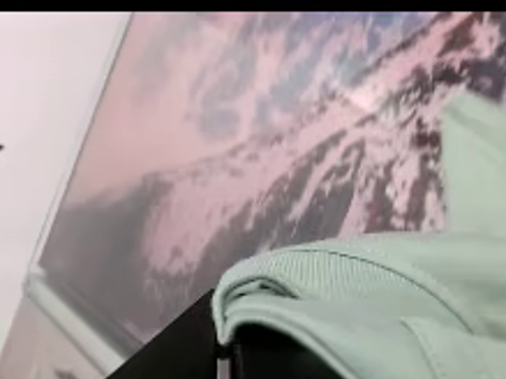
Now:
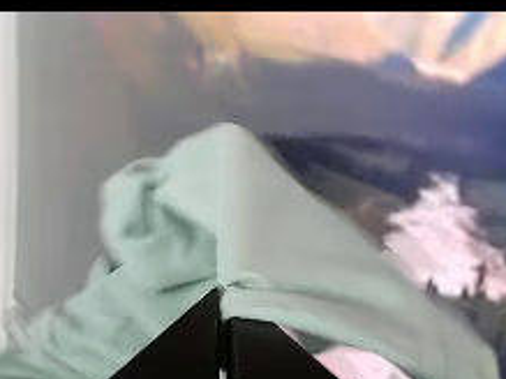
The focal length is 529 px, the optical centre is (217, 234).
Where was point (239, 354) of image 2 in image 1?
on the gripper
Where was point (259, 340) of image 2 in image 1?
on the gripper
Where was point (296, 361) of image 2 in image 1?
on the gripper
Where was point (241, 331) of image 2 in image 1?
on the gripper
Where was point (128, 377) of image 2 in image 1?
on the gripper
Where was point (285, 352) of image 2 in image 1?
on the gripper
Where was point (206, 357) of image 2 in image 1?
on the gripper
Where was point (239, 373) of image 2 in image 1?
on the gripper
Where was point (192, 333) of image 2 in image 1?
on the gripper
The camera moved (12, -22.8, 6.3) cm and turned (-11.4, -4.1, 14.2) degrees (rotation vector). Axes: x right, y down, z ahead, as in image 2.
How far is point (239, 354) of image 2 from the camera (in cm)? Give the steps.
Match in image 1: it moves with the camera, so can't triangulate
Estimated depth: about 14.4 cm
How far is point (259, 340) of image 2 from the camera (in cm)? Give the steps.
Match in image 1: it moves with the camera, so can't triangulate
Estimated depth: about 15.0 cm
